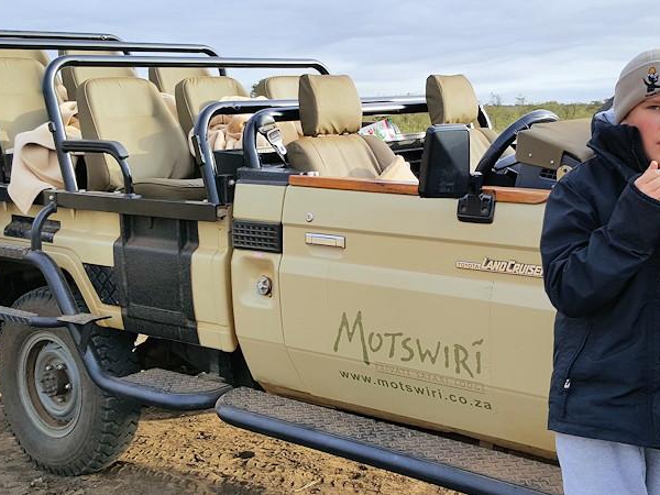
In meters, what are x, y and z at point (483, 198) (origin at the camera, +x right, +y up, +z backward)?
(0.52, 0.17, -3.36)

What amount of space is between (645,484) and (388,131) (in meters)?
3.65

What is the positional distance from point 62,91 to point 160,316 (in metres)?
3.71

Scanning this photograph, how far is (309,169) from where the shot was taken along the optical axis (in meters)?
4.68

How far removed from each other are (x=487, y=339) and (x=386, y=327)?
46 cm

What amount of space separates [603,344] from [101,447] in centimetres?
335

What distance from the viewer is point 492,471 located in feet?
11.0

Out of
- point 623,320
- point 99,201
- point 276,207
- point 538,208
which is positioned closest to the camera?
point 623,320

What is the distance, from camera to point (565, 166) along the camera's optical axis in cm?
357

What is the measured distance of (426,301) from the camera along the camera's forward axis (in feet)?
11.6

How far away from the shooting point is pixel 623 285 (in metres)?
2.22

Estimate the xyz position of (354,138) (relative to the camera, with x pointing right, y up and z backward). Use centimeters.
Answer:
(13, 55, -508)

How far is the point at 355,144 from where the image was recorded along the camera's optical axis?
5.06 meters

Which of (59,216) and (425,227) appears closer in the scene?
(425,227)

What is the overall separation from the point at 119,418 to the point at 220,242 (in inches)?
49.6

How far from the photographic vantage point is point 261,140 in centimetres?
564

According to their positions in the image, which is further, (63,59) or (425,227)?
(63,59)

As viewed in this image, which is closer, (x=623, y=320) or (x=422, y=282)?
(x=623, y=320)

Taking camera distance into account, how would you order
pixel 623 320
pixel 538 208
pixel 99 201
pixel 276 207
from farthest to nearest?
pixel 99 201 → pixel 276 207 → pixel 538 208 → pixel 623 320

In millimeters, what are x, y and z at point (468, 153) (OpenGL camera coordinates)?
(487, 333, -3515)

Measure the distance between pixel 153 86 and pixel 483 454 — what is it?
10.9 ft

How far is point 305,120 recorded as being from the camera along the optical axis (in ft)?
15.8

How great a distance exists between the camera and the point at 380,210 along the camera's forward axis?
147 inches
